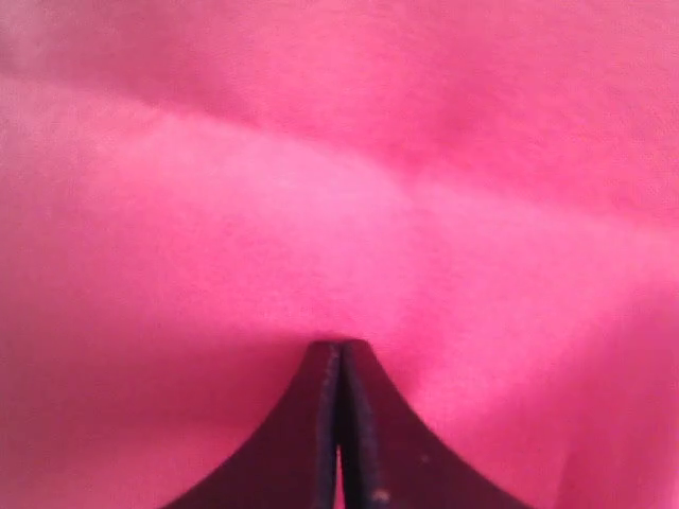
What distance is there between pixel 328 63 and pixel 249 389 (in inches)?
2.83

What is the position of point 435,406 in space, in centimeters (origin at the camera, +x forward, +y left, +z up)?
(12.0, -2.2, -4.0)

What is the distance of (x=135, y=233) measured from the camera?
0.105 m

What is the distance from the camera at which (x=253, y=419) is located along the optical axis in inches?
4.66

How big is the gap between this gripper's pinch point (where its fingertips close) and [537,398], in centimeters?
4.5

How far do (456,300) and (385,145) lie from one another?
0.038m

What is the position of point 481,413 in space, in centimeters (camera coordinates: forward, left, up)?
(12.1, -3.3, -4.1)

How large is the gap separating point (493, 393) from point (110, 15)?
0.110 m

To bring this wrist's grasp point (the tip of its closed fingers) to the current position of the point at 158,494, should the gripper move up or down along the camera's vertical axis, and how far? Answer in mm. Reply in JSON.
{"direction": "down", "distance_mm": 26}

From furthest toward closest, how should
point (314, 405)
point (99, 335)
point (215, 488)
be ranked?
point (99, 335), point (314, 405), point (215, 488)

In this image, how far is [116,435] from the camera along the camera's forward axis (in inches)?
4.55

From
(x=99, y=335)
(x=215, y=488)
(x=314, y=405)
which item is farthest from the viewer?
(x=99, y=335)

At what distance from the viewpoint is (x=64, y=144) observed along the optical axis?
99 millimetres

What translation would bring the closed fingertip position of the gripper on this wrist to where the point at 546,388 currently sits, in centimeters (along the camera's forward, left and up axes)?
(0.1, -4.7, -0.2)

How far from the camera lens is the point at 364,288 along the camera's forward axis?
0.114 meters

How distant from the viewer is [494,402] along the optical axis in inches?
4.76

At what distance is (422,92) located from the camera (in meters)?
0.105

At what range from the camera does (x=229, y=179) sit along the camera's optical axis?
10.5cm

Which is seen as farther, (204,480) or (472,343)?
(472,343)

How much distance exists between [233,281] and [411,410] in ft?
0.150

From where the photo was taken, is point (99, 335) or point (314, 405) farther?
point (99, 335)

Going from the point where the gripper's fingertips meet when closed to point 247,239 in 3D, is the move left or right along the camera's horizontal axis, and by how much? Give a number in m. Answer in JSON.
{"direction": "left", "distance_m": 0.020}

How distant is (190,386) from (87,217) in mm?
42

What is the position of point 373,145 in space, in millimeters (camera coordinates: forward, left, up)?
(107, -7, 18)

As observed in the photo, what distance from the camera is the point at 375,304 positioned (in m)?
0.116
